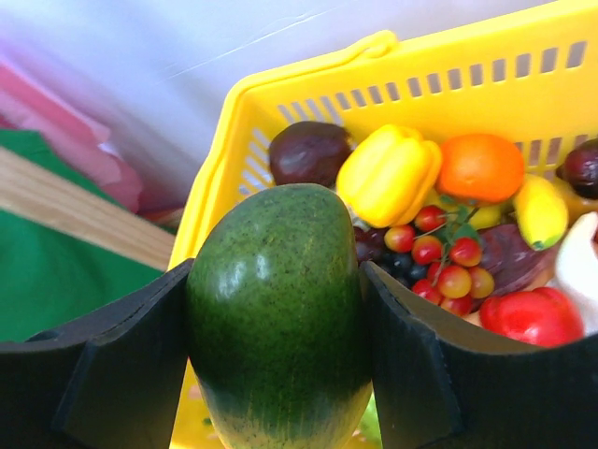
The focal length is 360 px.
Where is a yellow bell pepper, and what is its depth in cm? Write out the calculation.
Pixel: (385, 181)
Opposite edges: (359, 218), (419, 133)
Apparent span = sqrt((419 - 359)^2 + (218 - 133)^2) = 104 px
Actual span: about 8.8 cm
Distance = focal length * actual span / apparent span = 360 * 8.8 / 104 = 30.5 cm
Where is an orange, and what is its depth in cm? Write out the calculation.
Pixel: (482, 168)
Opposite edges: (442, 163), (524, 172)
Apparent span = sqrt((524 - 442)^2 + (172 - 163)^2) = 82 px
Actual span: about 6.8 cm
Distance = focal length * actual span / apparent span = 360 * 6.8 / 82 = 29.9 cm
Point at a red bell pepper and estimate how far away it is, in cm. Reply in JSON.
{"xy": [540, 317], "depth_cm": 23.2}
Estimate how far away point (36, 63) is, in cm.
41.6
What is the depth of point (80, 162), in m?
0.476
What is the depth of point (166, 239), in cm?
47.6
